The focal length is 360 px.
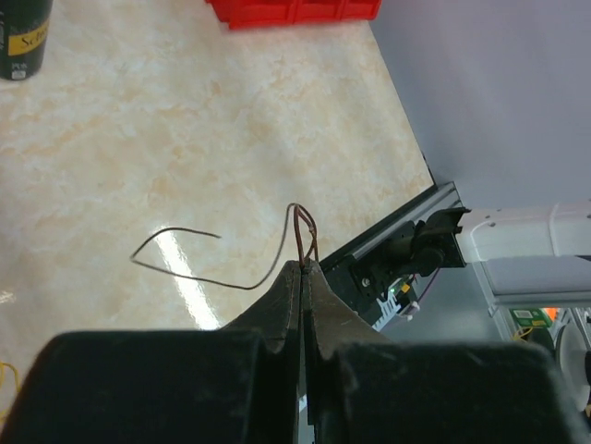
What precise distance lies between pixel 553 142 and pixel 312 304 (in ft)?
2.471

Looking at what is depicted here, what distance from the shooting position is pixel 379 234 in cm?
62.1

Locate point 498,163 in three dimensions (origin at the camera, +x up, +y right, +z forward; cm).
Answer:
(12.3, 41.0, 74.1)

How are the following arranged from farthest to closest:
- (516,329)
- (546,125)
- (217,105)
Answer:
(516,329), (546,125), (217,105)

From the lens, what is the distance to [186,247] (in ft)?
1.347

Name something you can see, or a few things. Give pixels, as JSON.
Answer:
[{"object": "wire", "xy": [188, 277]}]

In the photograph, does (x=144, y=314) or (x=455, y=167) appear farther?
(x=455, y=167)

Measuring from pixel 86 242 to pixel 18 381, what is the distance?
127 millimetres

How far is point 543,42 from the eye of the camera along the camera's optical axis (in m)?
0.617

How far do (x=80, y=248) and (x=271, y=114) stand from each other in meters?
0.309

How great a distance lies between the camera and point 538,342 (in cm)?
85.0

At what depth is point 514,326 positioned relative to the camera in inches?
34.11

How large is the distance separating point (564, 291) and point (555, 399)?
887 millimetres

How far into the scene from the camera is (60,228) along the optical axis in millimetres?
337

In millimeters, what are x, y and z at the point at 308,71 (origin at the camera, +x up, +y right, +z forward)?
(250, 15, 597)

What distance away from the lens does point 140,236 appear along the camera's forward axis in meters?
0.381

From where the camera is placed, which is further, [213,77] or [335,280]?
[335,280]

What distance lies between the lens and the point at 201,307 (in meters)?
0.408
